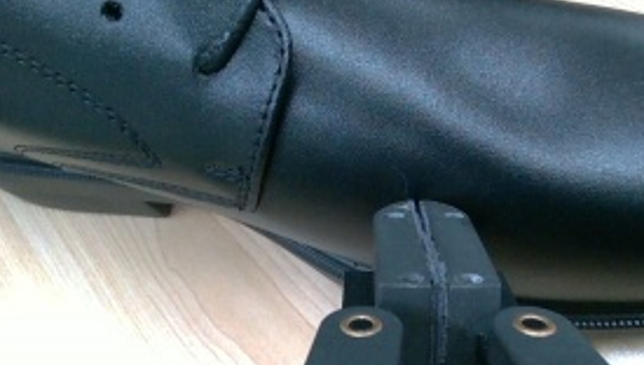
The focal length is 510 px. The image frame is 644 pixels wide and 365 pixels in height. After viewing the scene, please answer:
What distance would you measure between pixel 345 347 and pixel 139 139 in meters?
0.07

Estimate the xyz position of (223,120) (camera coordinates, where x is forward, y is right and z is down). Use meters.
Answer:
(0.106, -0.019, -0.012)

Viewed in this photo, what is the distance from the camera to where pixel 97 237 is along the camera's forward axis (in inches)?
7.69

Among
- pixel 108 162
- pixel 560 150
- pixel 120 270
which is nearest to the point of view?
pixel 560 150

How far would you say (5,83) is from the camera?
4.34 inches

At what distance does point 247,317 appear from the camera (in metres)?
0.16

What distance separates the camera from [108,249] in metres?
0.19

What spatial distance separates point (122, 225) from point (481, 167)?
14.4 centimetres

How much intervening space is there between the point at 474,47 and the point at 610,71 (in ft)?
0.09

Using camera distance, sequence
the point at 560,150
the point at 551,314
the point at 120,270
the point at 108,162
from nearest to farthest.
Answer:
the point at 551,314 → the point at 560,150 → the point at 108,162 → the point at 120,270

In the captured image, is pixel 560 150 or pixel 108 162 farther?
pixel 108 162

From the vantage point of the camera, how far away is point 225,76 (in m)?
0.10

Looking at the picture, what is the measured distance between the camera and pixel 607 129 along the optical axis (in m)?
0.09

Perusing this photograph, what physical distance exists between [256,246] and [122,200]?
1.85 inches

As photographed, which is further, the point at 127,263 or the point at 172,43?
the point at 127,263

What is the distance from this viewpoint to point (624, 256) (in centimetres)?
9.0

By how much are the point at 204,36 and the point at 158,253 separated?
102 mm

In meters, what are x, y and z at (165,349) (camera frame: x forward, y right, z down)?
(0.164, -0.049, 0.053)

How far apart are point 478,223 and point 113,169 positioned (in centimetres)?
8.8

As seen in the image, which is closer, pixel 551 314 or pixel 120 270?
pixel 551 314

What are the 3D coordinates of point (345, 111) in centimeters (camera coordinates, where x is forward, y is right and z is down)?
(10.0, 0.5, -1.4)

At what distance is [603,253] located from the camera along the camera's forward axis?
0.299 ft

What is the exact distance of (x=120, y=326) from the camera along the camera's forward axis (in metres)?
0.17
